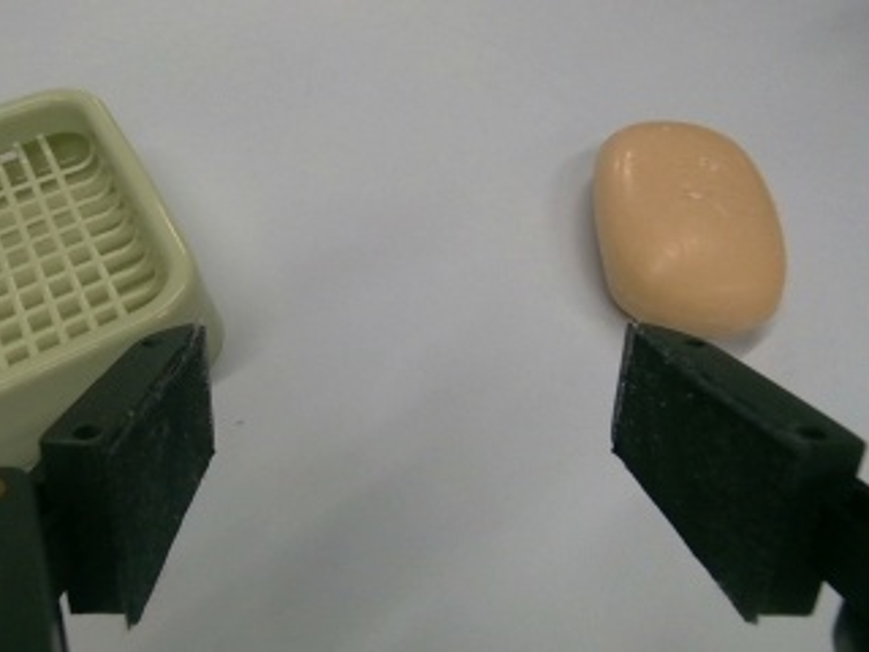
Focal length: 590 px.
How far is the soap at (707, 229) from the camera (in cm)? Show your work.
True size ≈ 5.6 cm
Edges: (596, 229), (783, 229)
Apparent size = 783 - 596 = 187 px
Depth = focal length × true size / apparent size = 590 × 5.6 / 187 = 17.7 cm
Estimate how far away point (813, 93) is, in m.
0.259
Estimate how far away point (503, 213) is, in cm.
21.9
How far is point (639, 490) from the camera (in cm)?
15.9
